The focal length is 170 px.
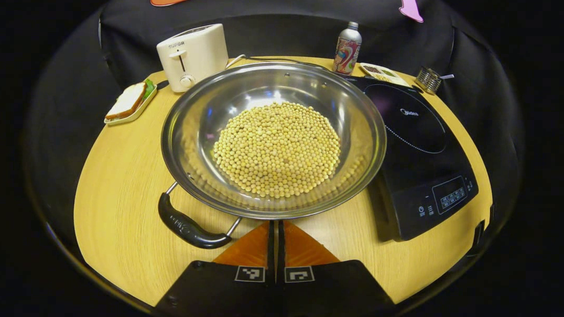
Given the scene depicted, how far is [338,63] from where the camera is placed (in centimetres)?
35.3

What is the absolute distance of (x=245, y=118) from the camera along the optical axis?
23.3 cm

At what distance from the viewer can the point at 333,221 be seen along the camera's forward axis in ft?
0.562

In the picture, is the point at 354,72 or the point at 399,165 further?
the point at 354,72

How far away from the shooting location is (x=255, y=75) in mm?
224

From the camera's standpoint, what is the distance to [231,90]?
0.732 ft

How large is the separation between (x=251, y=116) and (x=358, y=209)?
0.203 m

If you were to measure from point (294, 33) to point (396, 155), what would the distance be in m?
0.578

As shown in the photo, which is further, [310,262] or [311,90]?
[311,90]

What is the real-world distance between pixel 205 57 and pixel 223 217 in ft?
1.057

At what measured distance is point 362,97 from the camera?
0.608 ft

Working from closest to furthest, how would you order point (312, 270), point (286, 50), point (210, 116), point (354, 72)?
point (312, 270), point (210, 116), point (354, 72), point (286, 50)

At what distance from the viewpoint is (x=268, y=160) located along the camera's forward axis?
200 mm

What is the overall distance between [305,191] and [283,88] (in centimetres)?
17.8

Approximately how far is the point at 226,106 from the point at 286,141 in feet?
0.359

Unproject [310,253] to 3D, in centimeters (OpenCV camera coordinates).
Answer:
(1.8, 7.0, 9.1)

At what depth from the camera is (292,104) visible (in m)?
0.247

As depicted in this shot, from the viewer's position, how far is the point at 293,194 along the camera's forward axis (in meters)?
0.180

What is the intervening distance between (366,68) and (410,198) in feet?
1.496

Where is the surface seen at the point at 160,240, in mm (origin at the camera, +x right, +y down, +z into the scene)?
(-149, 117, 142)

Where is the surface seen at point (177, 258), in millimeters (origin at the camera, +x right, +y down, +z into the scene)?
(-120, 133, 133)

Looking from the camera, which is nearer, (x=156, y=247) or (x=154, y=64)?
(x=156, y=247)

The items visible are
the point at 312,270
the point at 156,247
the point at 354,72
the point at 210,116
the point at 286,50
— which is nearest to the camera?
the point at 312,270
